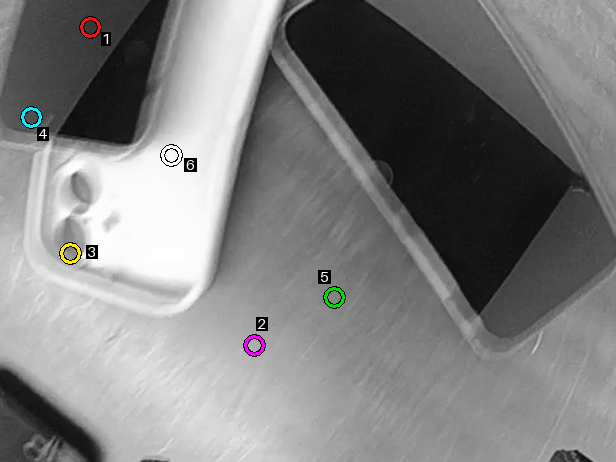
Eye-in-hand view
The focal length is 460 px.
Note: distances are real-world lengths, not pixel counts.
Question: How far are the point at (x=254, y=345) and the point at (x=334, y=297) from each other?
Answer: Around 0.04 m, point to point.

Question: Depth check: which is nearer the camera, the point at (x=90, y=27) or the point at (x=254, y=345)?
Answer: That would be the point at (x=90, y=27).

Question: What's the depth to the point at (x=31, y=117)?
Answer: It's 0.14 m away.

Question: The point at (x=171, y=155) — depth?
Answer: About 0.16 m.

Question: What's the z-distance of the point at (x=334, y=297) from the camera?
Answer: 0.17 m or so.

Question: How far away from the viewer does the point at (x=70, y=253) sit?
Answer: Maybe 0.17 m.

